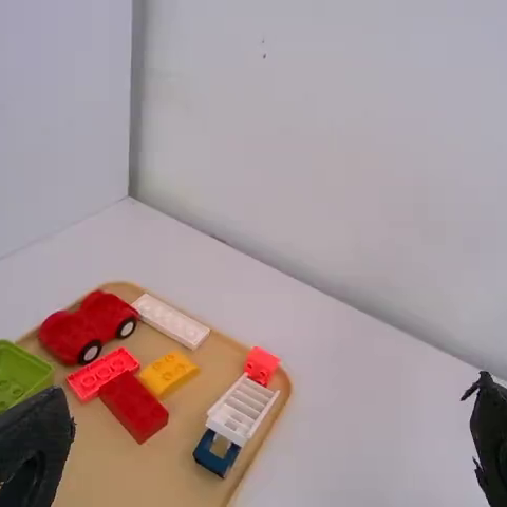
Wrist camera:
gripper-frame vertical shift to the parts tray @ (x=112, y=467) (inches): down by 10
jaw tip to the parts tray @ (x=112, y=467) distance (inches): 13
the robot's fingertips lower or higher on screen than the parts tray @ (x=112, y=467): higher
